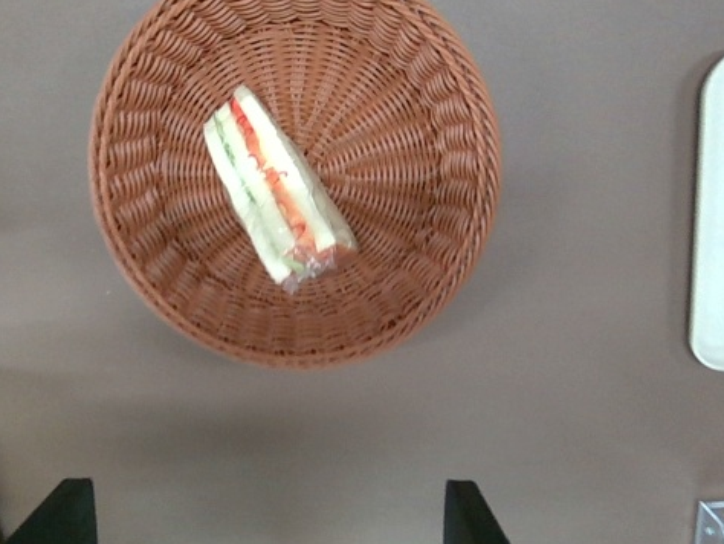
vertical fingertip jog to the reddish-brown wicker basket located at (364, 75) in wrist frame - up by 16.9 cm
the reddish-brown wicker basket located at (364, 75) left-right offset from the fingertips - right by 4.7 cm
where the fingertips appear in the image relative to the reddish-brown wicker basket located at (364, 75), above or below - below
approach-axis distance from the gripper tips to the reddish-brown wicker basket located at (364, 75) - 30.6 cm
